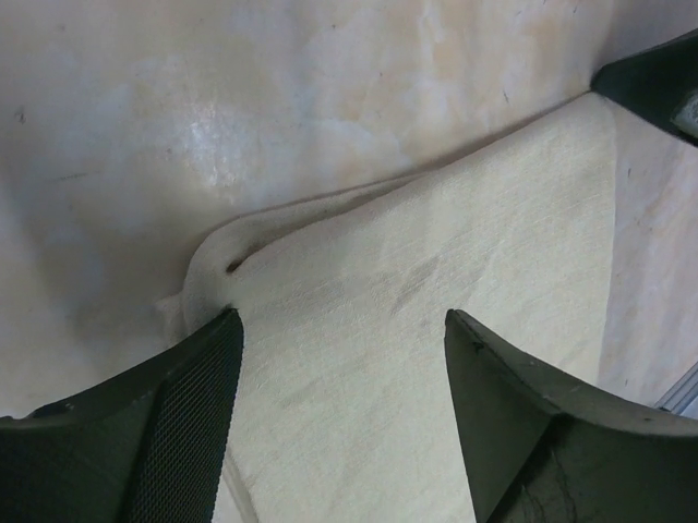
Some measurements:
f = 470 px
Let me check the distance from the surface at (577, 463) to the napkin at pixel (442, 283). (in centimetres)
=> Around 15.4 cm, point to point.
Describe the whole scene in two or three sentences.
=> A plain, pale cloth with a folded edge lies on a glossy, mottled beige surface. Two dark gripper fingers reach in from the bottom corners, and another dark, pointed object enters at the upper right, by a corner of the cloth. A bit of something grey and metallic-looking shows at the right edge.
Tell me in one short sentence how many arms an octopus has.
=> An octopus has eight arms.
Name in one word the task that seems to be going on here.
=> Folding
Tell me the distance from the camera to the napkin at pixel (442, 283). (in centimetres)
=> The depth is 21.8 cm.
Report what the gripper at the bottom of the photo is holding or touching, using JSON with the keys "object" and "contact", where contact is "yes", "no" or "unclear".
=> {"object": "cream-colored cloth", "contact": "unclear"}
